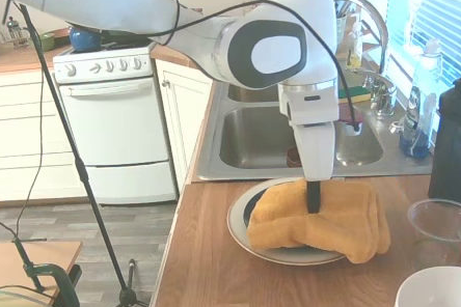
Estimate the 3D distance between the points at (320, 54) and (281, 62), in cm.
6.7
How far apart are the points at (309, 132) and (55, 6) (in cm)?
34.2
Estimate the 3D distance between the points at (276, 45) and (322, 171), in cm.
17.9
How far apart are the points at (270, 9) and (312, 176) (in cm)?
22.8
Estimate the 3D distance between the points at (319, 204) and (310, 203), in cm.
1.4
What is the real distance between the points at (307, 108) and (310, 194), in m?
0.17
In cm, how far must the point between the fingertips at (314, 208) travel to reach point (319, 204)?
1.7
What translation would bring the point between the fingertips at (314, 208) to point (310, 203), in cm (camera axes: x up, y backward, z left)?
1.0, 1.4, 0.9
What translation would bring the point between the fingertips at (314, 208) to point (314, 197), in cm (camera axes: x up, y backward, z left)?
2.0, 2.2, 0.5
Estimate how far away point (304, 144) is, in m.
0.55
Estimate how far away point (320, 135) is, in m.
0.54
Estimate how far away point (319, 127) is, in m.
0.55
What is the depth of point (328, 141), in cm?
54.2
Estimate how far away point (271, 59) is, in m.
0.52
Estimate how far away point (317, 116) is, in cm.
53.9
